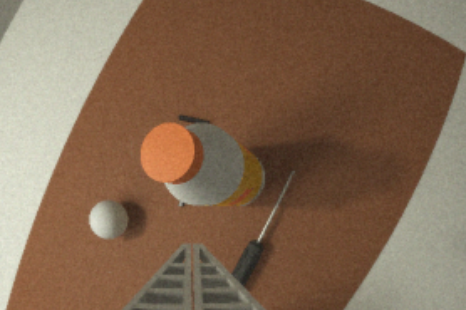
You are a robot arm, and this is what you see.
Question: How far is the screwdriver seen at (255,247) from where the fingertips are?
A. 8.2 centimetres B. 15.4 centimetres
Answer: B. 15.4 centimetres

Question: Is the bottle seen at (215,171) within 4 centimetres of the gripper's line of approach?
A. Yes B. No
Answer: A. Yes

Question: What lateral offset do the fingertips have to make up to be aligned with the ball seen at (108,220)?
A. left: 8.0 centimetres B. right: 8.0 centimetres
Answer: A. left: 8.0 centimetres

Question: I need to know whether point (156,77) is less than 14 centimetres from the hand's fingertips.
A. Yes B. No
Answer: B. No

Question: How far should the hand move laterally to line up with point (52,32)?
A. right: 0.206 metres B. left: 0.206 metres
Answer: B. left: 0.206 metres

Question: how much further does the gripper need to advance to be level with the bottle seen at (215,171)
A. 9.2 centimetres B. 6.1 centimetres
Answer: B. 6.1 centimetres

